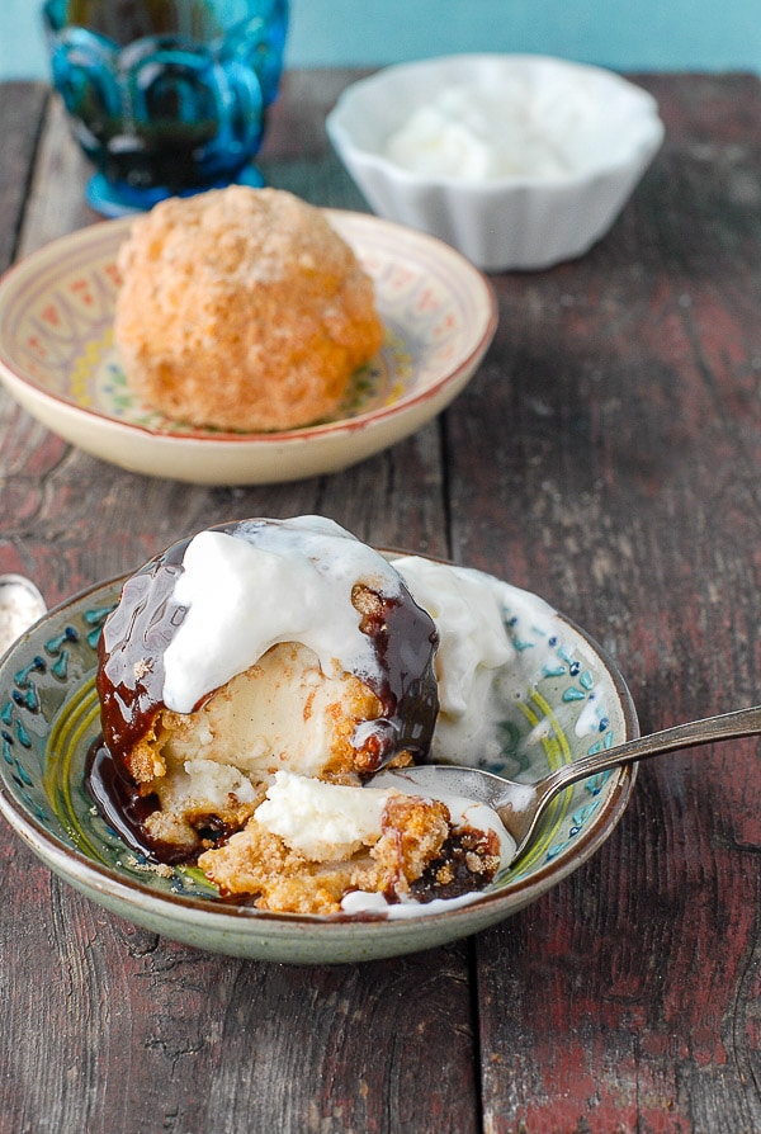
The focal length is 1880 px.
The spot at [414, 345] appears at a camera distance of 584 millimeters.
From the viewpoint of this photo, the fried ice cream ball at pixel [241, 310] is 525 millimeters away.
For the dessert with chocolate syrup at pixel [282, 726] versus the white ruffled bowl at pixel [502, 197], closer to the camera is the dessert with chocolate syrup.
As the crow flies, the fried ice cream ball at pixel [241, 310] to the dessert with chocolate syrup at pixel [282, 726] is 169 millimeters.
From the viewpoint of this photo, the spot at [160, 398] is 544 millimeters away.
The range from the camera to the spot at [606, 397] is 600 millimeters.
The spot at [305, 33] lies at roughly 901 millimeters from the camera.
